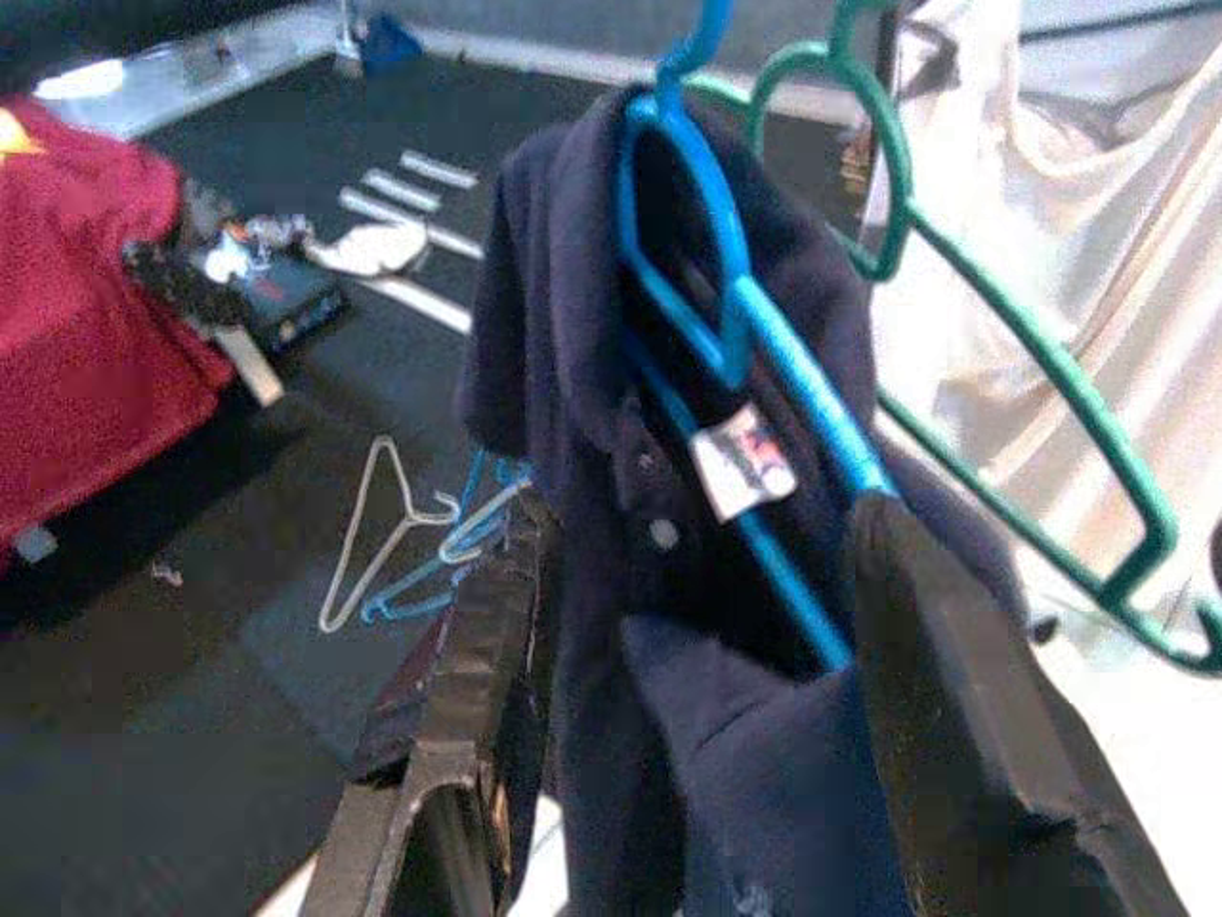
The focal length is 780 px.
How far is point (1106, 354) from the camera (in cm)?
64.7
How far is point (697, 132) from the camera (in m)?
0.212
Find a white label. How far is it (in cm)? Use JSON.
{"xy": [745, 469], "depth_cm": 22.4}
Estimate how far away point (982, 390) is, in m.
0.678
